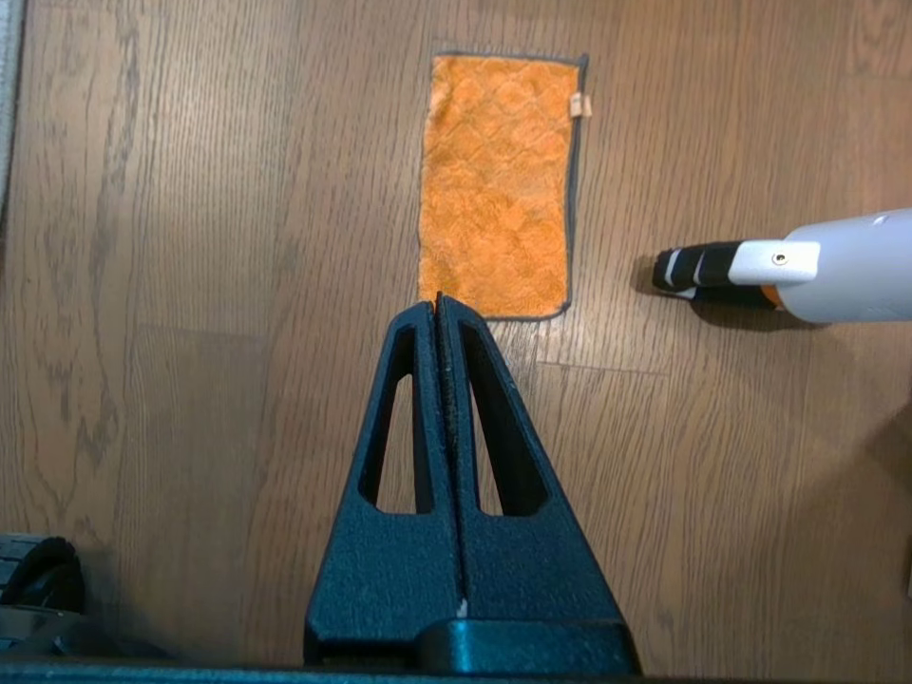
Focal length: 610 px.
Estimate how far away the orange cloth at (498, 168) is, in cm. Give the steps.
Actual size ≈ 24.1 cm
Endpoints: (490, 316), (505, 58)
Apparent size = sqrt((505 - 490)^2 + (316 - 58)^2) = 258 px
Distance from the camera = focal length * actual size / apparent size = 610 * 24.1 / 258 = 57.0 cm
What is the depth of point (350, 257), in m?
0.575
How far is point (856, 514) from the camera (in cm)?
56.1
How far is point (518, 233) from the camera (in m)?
0.563
